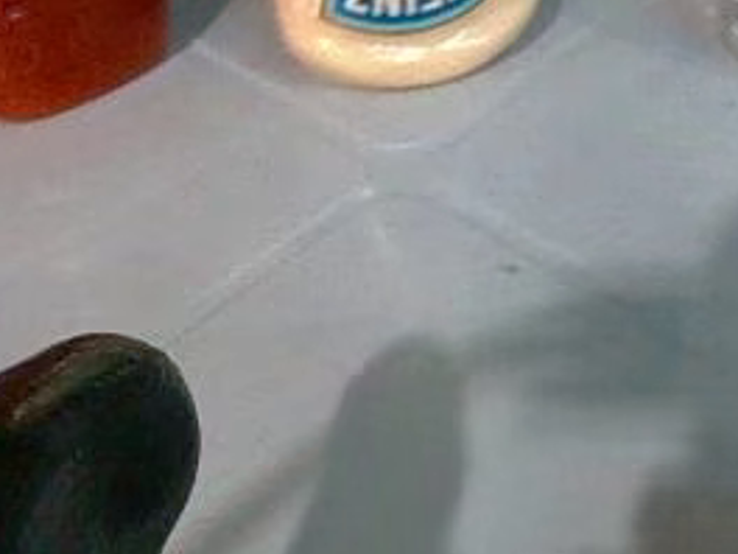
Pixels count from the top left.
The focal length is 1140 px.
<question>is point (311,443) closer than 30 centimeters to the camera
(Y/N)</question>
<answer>Y</answer>
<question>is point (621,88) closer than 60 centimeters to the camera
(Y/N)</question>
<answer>Y</answer>
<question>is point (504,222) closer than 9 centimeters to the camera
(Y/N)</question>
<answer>N</answer>
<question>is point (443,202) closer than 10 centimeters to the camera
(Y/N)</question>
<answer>N</answer>
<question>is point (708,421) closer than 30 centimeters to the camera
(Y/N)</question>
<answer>Y</answer>
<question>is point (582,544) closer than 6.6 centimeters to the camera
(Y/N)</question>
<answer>N</answer>
